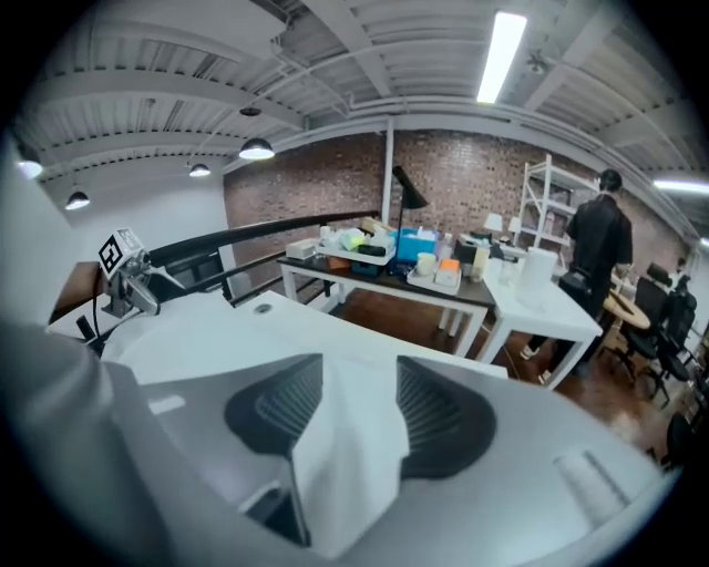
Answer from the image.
**Question:** Estimate, in the real 3D scene, the distance from pixel column 314, row 143 to pixel column 304, row 132. (Unit: centimeters) Format: JSON
**Answer:** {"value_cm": 38}

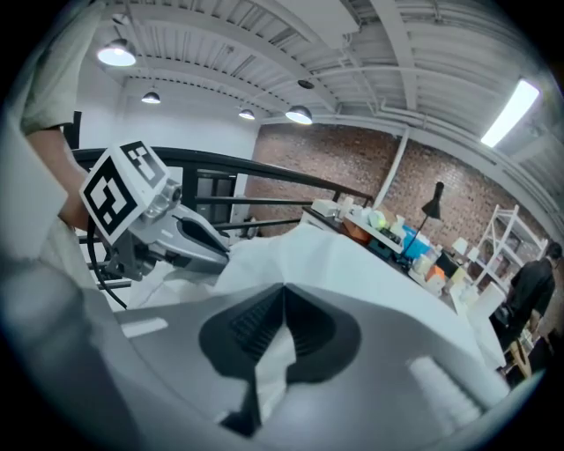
**Question:** Estimate, in the real 3D scene, the distance from pixel column 365, row 234 to pixel column 386, row 172. (Unit: centimeters) Format: JSON
**Answer:** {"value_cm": 239}

